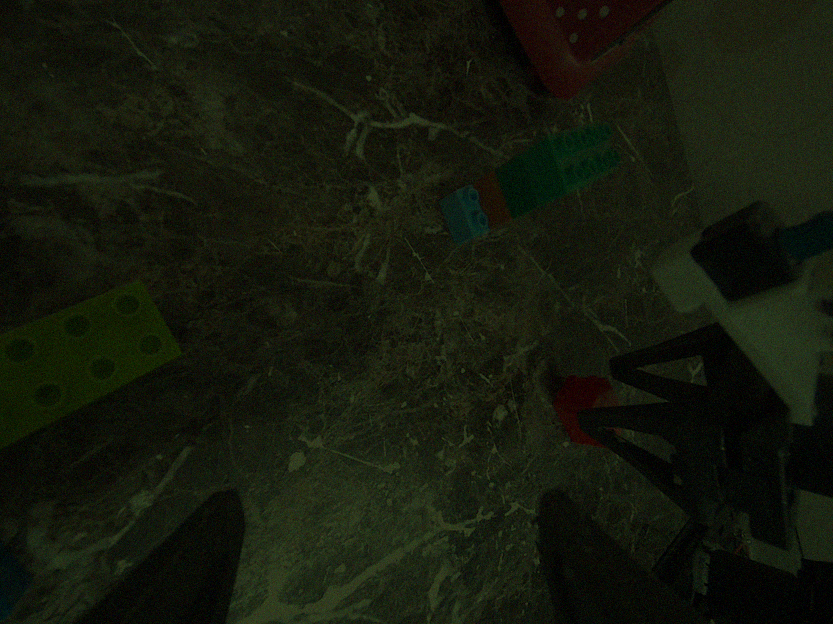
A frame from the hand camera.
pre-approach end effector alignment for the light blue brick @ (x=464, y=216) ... Right by 5.3 cm; up by 3.6 cm.
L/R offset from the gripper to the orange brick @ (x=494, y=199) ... Right by 7.1 cm.
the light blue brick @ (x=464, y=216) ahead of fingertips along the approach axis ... 17.3 cm.
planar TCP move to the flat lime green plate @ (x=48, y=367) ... Left by 11.6 cm; up by 1.8 cm.
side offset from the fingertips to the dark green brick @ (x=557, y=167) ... Right by 9.5 cm.
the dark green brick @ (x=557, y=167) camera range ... 19.4 cm.
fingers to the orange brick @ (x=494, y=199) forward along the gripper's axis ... 17.4 cm.
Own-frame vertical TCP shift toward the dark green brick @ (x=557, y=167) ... Up.
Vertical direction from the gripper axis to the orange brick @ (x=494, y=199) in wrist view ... Up.
